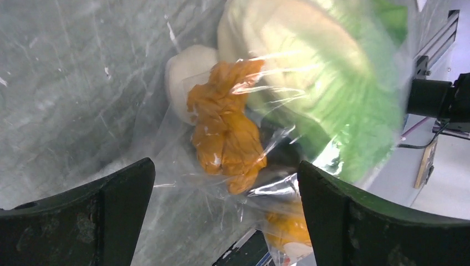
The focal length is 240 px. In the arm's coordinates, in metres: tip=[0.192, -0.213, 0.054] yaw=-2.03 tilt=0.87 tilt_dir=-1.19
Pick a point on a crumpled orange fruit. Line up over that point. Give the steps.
Crumpled orange fruit: pixel (224, 136)
Spot straight below the gripper: (221, 161)
Offset right in the picture ≈ 0.002 m
Offset up in the picture ≈ 0.017 m
Picture right, in the arm's axes = (cos(yaw), sin(yaw)) = (cos(-2.03), sin(-2.03)) = (-0.443, -0.896)
Picture up, in the arm's axes = (-sin(yaw), cos(yaw)) = (0.896, -0.443)
Move = offset right · picture right + offset up · picture up = 0.002 · (-0.443, -0.896) + 0.017 · (0.896, -0.443) = (0.014, -0.009) m
Goal = tip + move = (0.192, -0.213) + (0.014, -0.009) = (0.206, -0.222) m
Distance to move = √(0.014² + (-0.009)²) = 0.017 m
Lined up already (within 0.02 m)? 0.017 < 0.02, so yes
